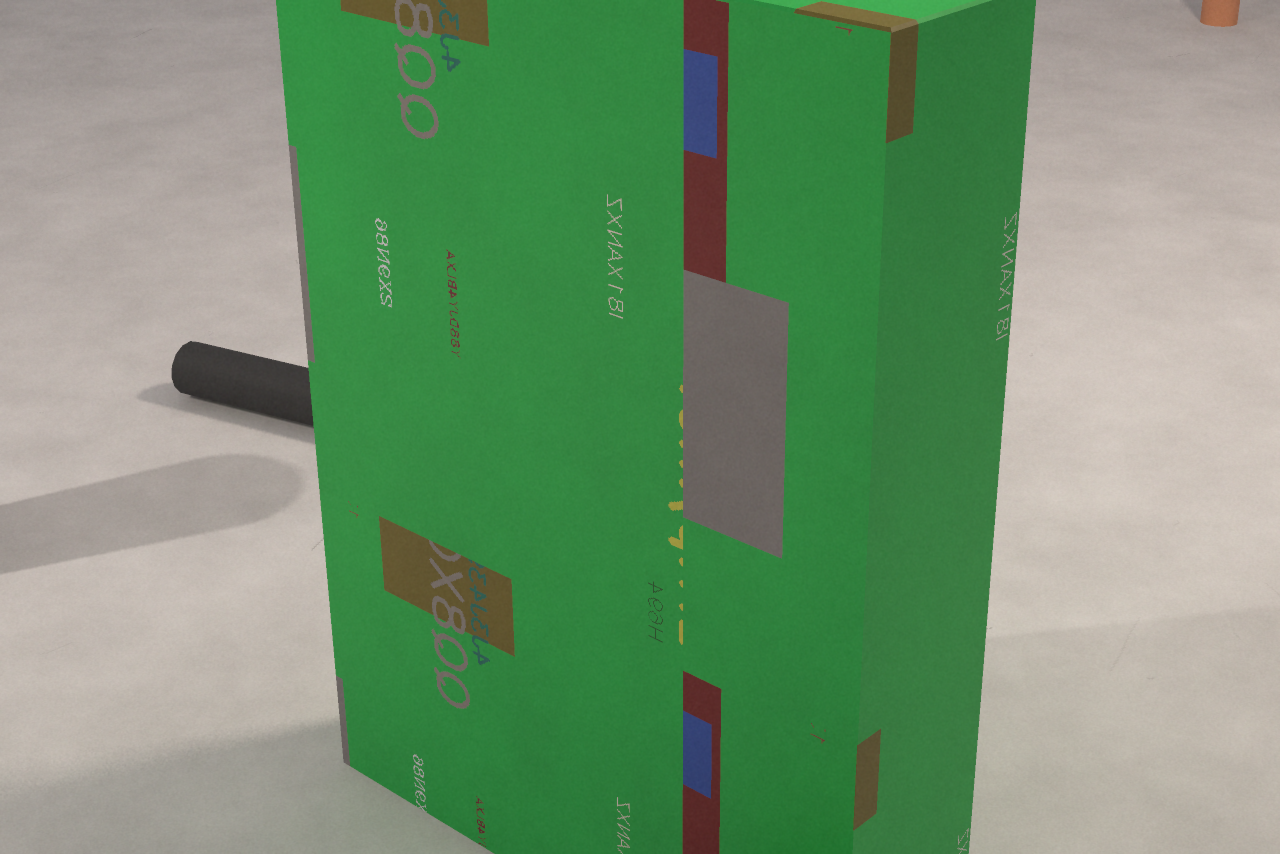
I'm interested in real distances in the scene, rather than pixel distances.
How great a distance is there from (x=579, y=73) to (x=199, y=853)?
0.28 m

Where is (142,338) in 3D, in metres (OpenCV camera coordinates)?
(-0.247, -0.044, 0.976)

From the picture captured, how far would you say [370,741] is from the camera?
63.3cm

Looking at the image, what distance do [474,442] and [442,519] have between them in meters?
0.03

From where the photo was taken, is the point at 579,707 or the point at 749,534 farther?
the point at 579,707

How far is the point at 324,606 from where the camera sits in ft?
2.43

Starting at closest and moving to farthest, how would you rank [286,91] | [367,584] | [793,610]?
[793,610] → [286,91] → [367,584]

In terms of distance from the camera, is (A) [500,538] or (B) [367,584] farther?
(B) [367,584]

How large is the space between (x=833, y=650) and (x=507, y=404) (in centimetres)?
11.5

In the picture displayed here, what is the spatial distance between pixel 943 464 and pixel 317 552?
1.213 feet

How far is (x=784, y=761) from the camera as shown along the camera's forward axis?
0.50m

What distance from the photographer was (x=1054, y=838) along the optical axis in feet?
2.00

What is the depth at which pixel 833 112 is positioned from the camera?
420 mm

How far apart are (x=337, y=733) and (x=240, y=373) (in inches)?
10.40

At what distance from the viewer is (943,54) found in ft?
1.38

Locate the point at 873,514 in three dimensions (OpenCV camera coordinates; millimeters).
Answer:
(54, 20, 452)

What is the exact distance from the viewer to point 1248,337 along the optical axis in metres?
0.96

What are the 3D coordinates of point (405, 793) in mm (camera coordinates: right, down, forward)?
(-75, 117, 628)

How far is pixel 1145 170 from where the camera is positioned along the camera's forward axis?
1.20 m

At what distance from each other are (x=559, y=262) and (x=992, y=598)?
12.17 inches

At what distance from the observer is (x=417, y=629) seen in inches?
23.34

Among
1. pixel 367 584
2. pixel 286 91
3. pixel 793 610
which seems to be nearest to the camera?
pixel 793 610

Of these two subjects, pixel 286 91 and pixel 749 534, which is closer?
pixel 749 534
